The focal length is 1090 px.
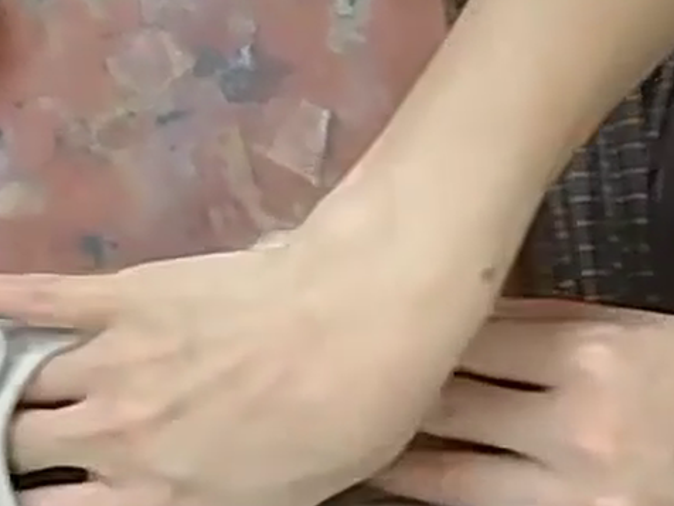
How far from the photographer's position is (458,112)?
0.29m

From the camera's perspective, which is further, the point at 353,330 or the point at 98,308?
the point at 98,308

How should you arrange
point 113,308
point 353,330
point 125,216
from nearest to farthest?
point 353,330 → point 113,308 → point 125,216

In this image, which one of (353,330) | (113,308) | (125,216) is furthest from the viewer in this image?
(125,216)

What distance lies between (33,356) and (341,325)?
0.323 feet

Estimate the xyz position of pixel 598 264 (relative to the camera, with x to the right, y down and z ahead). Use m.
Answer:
(0.104, 0.004, 0.445)

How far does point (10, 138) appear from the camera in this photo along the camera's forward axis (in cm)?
37.5

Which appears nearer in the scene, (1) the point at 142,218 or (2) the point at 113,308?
(2) the point at 113,308

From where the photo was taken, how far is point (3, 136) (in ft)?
1.23

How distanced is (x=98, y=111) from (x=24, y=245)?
0.06 m

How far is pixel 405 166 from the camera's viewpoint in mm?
290

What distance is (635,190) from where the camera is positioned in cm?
43.8

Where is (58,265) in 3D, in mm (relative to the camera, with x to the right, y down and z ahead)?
(-94, 4, 365)

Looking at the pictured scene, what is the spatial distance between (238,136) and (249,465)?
134 mm

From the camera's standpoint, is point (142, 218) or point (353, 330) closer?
point (353, 330)

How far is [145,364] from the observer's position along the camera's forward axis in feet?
0.98

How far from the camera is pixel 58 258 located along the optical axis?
0.37 m

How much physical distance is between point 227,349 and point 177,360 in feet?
0.05

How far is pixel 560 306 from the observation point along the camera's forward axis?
0.35 m

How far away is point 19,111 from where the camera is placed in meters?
0.38

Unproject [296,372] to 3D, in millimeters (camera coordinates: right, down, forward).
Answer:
(-11, 30, 282)

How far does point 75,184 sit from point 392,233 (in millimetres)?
138

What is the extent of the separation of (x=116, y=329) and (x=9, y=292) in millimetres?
35
